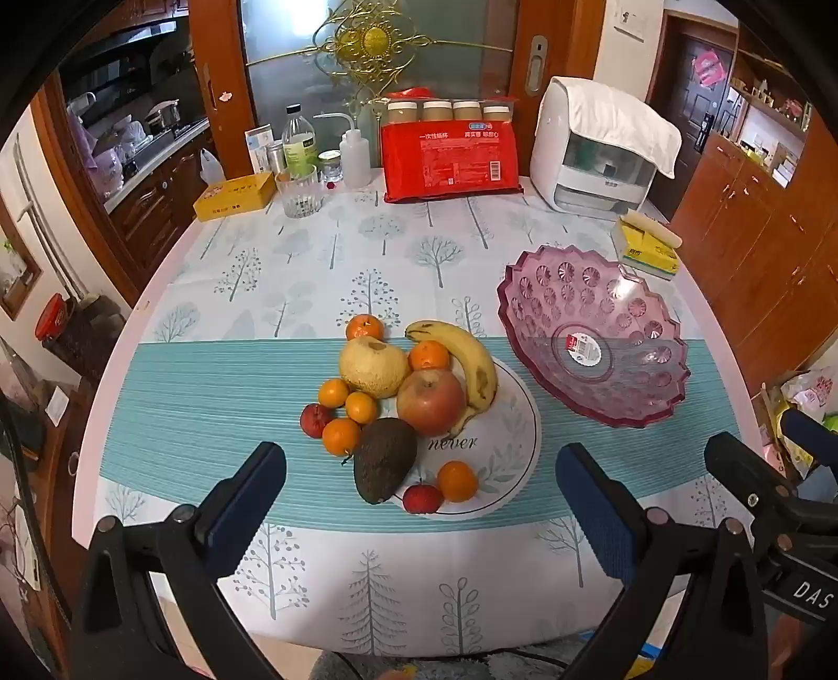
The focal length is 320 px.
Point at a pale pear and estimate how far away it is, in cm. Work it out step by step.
Location: (373, 366)
Endpoints: (340, 351), (403, 381)
Apparent size = sqrt((403 - 340)**2 + (381 - 351)**2) = 70 px
Real size ~ 7.1 cm
Distance from the camera = focal length * real size / apparent size = 320 * 7.1 / 70 = 32.5 cm
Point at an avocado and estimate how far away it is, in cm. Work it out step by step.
Location: (383, 461)
Endpoints: (355, 445), (407, 474)
Apparent size = sqrt((407 - 355)**2 + (474 - 445)**2) = 60 px
Real size ~ 5.4 cm
Distance from the camera = focal length * real size / apparent size = 320 * 5.4 / 60 = 28.8 cm
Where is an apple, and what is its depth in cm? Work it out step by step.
Location: (431, 400)
Endpoints: (411, 426), (453, 374)
Apparent size = sqrt((453 - 411)**2 + (426 - 374)**2) = 67 px
Real size ~ 6.3 cm
Distance from the camera = focal length * real size / apparent size = 320 * 6.3 / 67 = 30.1 cm
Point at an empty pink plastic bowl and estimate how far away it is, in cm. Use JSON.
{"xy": [597, 335], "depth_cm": 40.9}
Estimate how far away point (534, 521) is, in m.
0.281
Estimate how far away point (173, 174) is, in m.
1.119
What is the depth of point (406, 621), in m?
0.225
